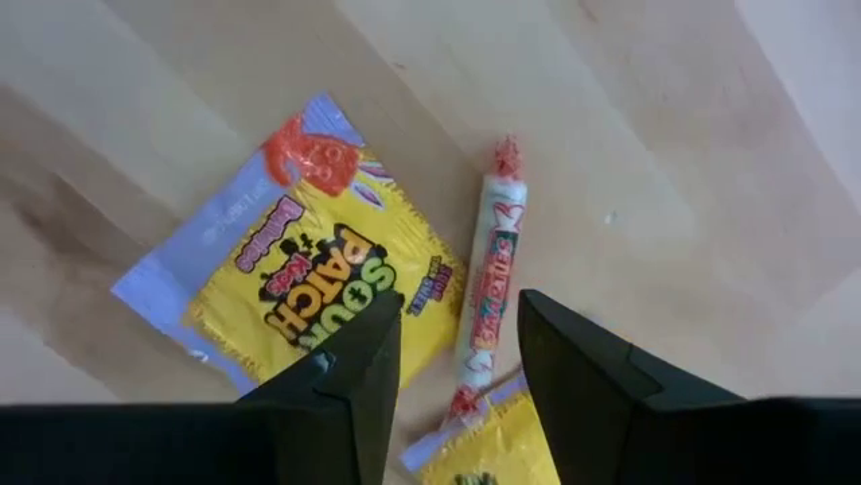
Seen from the camera, the pinkish roll at <491, 275> lies at a depth of 13.0 cm.
Aligning the claw with the pinkish roll at <491, 275> in the gripper's own frame takes 0.8 cm right and 0.1 cm up.
